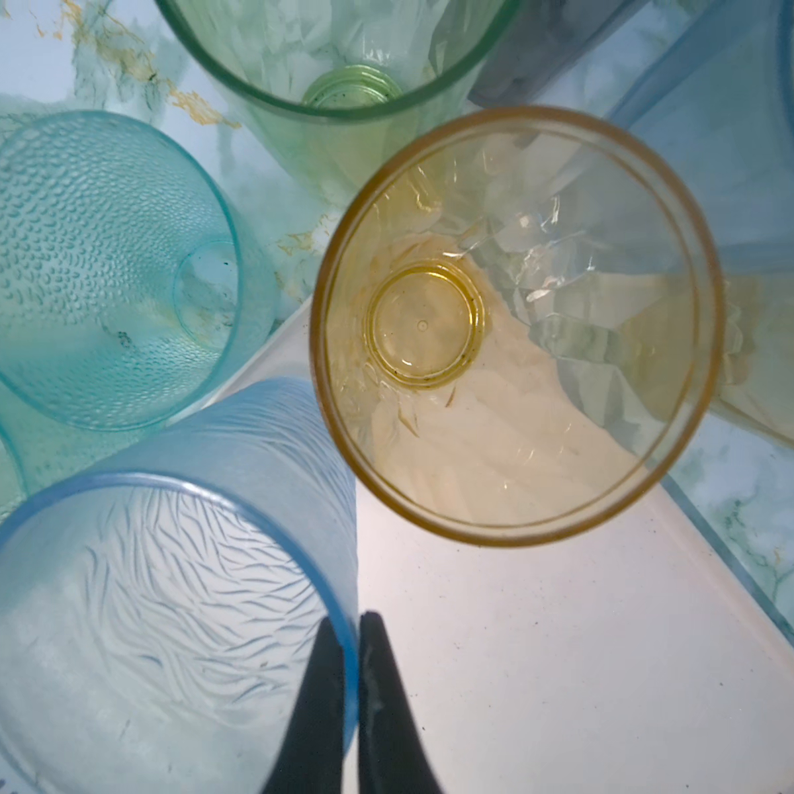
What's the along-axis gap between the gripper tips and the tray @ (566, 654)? Roughly 103 mm ahead of the tips.
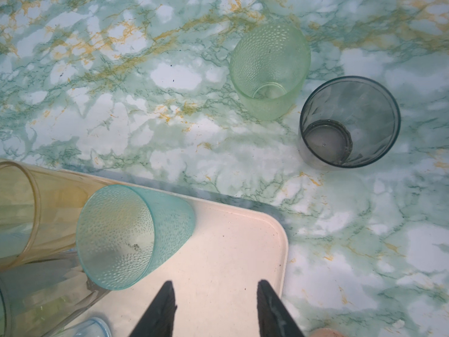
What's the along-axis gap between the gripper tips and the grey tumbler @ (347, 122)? Roughly 167 mm ahead of the tips.
